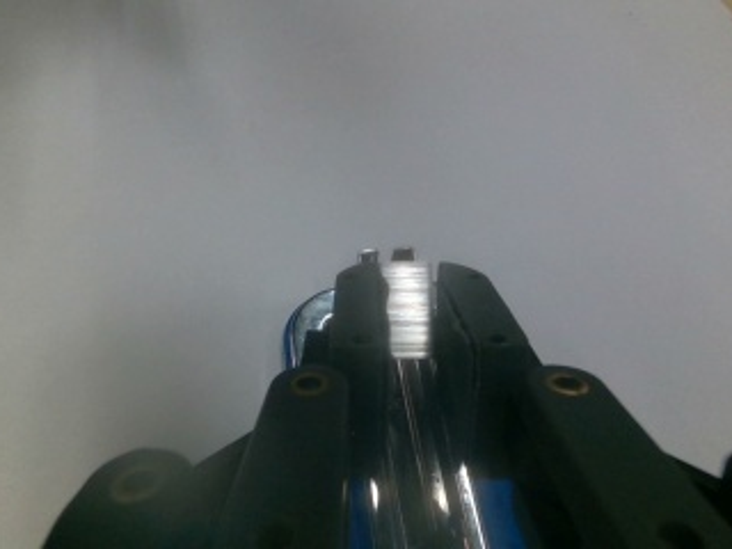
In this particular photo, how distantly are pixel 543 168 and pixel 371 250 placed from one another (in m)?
0.08

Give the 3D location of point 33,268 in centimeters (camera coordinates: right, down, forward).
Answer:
(-11.1, -0.2, 16.4)

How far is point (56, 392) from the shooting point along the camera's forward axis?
143mm

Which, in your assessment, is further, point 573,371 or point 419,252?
point 419,252

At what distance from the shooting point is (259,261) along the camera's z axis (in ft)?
0.56

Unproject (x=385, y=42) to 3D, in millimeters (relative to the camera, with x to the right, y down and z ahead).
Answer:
(9, -112, 240)

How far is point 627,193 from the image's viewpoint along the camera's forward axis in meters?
0.20

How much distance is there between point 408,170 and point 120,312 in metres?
0.12

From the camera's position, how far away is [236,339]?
15.5cm

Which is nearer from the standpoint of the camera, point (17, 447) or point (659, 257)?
point (17, 447)

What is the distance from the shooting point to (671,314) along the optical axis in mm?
167

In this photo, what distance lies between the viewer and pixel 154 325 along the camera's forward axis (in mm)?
156

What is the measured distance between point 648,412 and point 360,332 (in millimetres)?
114

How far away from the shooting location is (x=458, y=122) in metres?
0.21

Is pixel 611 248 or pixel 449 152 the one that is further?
pixel 449 152

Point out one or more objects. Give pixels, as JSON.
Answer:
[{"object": "blue stapler", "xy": [303, 328]}]

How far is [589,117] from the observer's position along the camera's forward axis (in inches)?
8.57

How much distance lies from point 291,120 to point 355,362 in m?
0.15
